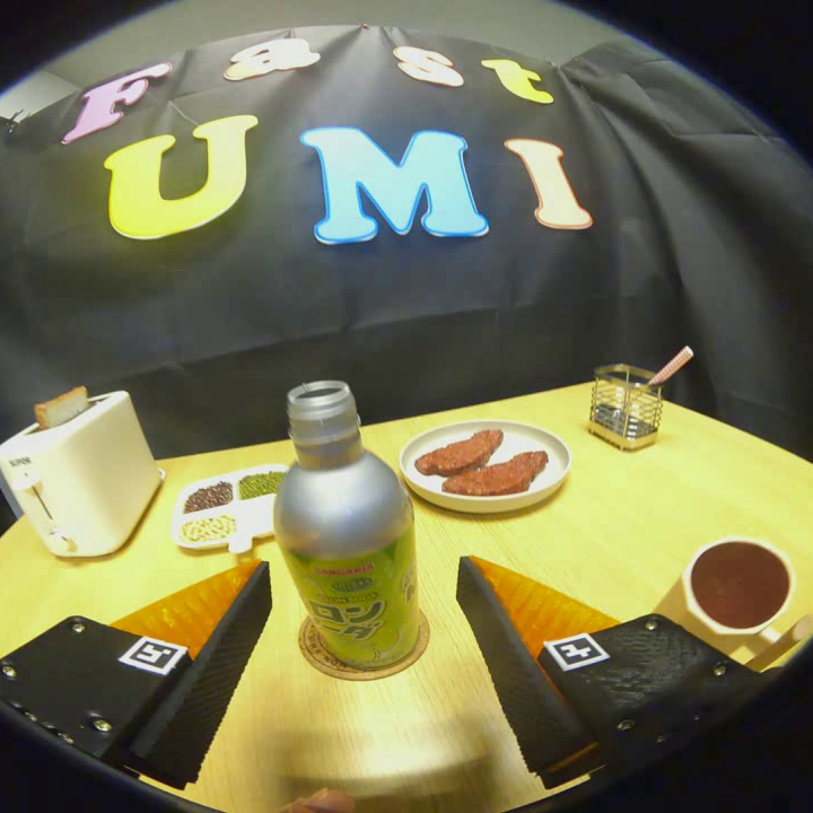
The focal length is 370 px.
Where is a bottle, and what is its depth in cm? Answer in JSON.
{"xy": [342, 500], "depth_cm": 13.2}
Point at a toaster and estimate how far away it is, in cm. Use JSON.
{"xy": [77, 466], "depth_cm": 27.9}
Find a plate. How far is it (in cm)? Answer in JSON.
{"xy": [523, 438], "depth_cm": 46.6}
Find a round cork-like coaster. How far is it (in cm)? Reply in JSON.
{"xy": [313, 647], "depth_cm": 20.2}
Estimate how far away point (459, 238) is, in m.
0.626
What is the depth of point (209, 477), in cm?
48.5
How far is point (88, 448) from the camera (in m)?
0.302
